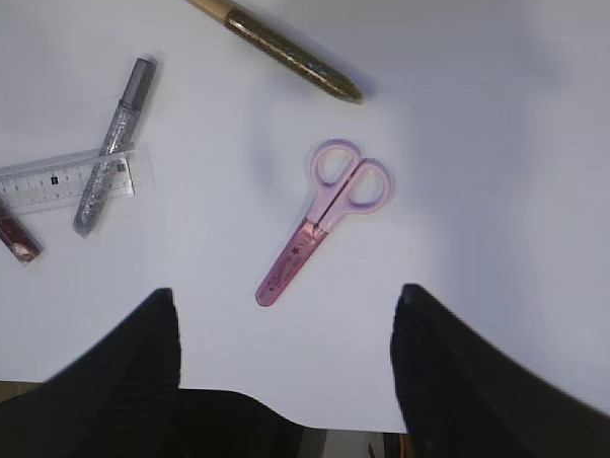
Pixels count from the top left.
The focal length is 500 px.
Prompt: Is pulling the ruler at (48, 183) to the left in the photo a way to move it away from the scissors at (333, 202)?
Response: yes

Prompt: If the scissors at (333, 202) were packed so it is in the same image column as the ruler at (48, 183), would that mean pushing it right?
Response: no

